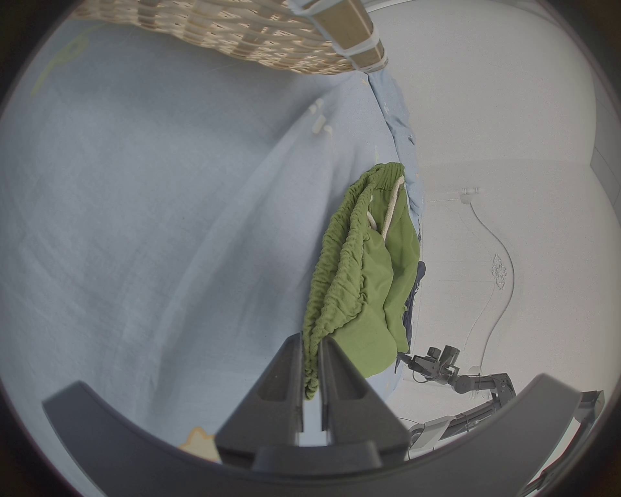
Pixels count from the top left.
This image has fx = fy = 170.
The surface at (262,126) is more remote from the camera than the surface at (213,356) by 2.0 cm.
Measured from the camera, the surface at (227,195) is 7.3 cm away.
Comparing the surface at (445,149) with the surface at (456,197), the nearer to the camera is the surface at (456,197).
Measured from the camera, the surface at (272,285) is 9.6 cm away.
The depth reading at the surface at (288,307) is 10.6 cm.
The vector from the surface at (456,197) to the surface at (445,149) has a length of 62.1 cm.
